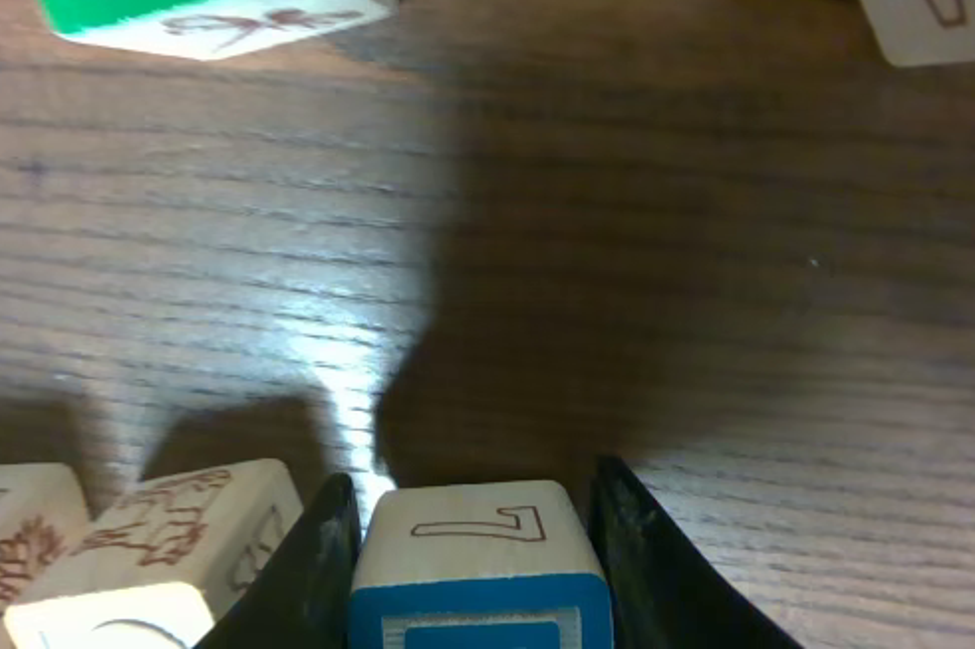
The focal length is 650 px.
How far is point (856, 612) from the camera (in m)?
0.104
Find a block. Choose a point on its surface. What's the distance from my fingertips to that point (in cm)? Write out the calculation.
Where the fingertips would meet: at (455, 525), depth ≈ 9.5 cm
Block: at (477, 578), depth ≈ 7.2 cm
Forward = object depth − fingertip depth = 7.2 − 9.5 = -2.3 cm
Right of the fingertips ≈ 0.3 cm
Down from the fingertips ≈ -0.3 cm
Straight-line distance = √(forward² + right² + down²) = √((-2.3)² + 0.3² + (-0.3)²) = 2.3 cm
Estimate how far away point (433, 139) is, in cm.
9.2
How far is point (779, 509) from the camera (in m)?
0.101
